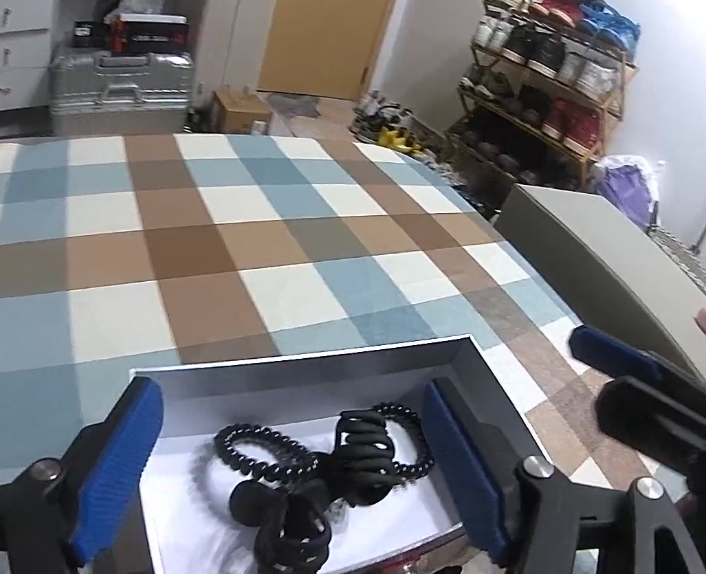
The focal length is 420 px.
which is deeper the spot at (106, 78) or the spot at (371, 164) The spot at (106, 78)
how far away is the spot at (111, 42) from the camera in this shot
Give it in cm. 100.4 centimeters
Give me the depth of the spot at (356, 45). Give it in cm. 216.8 centimeters
What is the depth value of the spot at (506, 166)? Give it in cm. 152.0 centimeters
Compute the norm of the vector from the spot at (371, 164) to the spot at (356, 45). Give it in cm. 202.3 centimeters
Measure how far the spot at (111, 42) and the spot at (62, 478) are from each other. Give it in cm. 141.6 centimeters
distance camera the spot at (62, 478)
Give it in cm. 6.2 centimeters
Using depth, how far is the spot at (225, 83) from the spot at (106, 78)? Give it in cm. 51.9 centimeters
